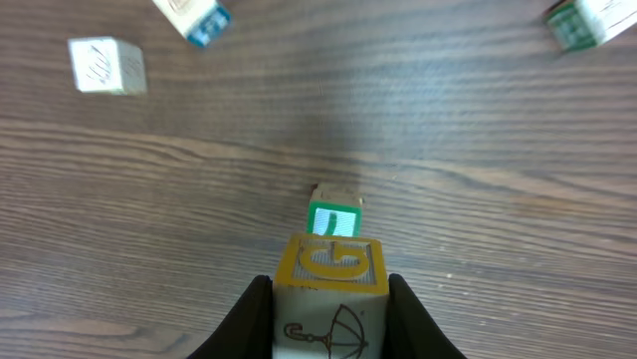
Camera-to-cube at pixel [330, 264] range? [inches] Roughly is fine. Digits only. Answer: 4
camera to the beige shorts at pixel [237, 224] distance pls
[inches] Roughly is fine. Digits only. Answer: beige shorts not found
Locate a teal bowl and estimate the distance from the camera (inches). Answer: not in view
